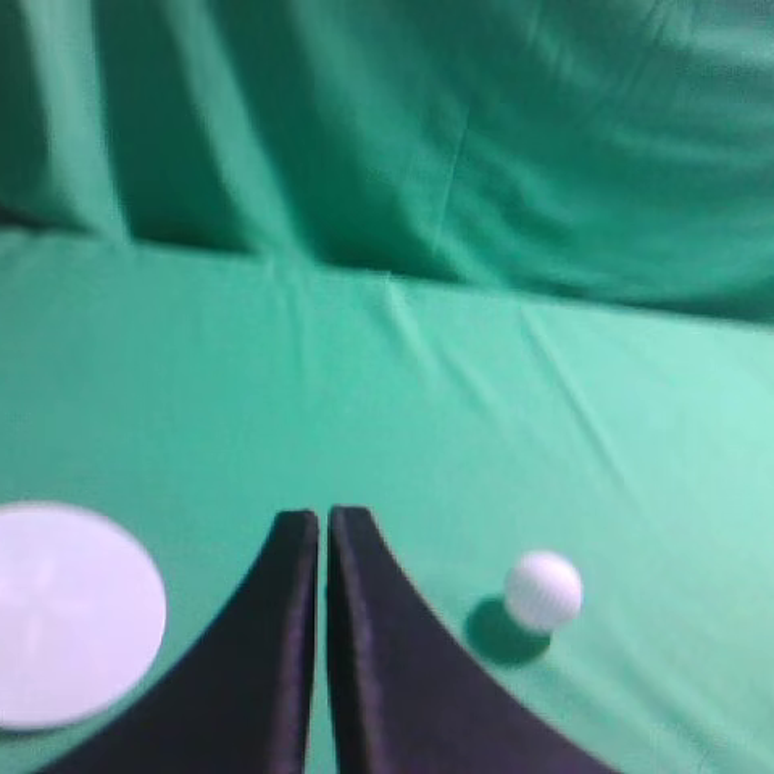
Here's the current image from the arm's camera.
For the tool tip to get to the round white plate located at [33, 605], move it 5.3 in left, 6.6 in down and 8.0 in forward.
The separation between the fingertips and the white dimpled ball measures 12.6 in.
